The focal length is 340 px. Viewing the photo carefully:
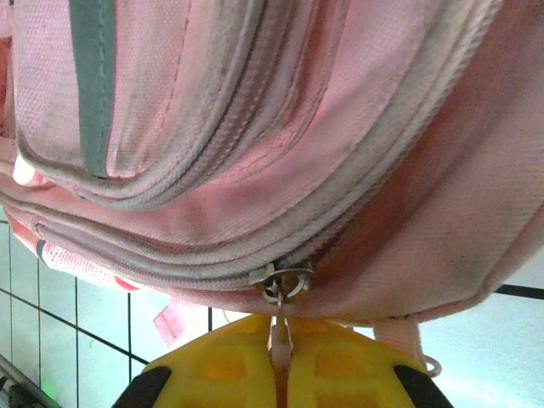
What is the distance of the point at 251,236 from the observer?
0.09m

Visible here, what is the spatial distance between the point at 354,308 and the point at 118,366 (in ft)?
0.94

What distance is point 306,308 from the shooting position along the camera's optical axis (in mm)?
90

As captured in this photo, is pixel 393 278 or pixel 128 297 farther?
pixel 128 297

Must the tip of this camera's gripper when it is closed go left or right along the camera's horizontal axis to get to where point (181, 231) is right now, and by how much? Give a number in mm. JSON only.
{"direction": "left", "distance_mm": 28}

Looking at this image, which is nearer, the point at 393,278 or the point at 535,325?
the point at 393,278

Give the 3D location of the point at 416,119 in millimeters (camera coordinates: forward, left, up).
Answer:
(70, -30, 18)

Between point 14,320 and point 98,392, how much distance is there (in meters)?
0.23

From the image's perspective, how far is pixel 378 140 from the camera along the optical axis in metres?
0.07

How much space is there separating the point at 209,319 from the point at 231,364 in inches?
6.36

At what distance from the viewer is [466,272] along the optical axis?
0.08m

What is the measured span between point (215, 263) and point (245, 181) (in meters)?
0.02

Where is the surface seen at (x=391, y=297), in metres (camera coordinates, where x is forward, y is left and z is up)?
(0.085, -0.030, -0.023)

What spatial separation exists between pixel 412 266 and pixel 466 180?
2.4 centimetres

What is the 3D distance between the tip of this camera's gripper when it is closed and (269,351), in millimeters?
23

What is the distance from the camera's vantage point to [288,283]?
0.09 meters

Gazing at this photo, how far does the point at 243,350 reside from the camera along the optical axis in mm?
71

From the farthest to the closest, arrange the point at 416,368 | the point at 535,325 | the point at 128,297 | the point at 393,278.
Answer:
the point at 128,297 → the point at 535,325 → the point at 393,278 → the point at 416,368

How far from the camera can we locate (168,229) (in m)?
0.10

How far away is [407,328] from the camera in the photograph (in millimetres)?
89

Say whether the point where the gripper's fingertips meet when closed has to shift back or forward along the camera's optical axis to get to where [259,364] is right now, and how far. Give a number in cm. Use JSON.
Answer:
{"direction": "back", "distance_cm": 2.8}

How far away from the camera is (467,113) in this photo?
78mm

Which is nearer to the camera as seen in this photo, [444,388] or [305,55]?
[305,55]

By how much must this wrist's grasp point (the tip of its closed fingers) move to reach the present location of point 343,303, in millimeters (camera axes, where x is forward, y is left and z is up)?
(-5, -17, 9)

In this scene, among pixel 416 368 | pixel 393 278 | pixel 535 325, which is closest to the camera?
pixel 416 368

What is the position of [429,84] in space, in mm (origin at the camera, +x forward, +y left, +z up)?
(66, -31, 24)

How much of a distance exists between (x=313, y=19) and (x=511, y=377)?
0.15 meters
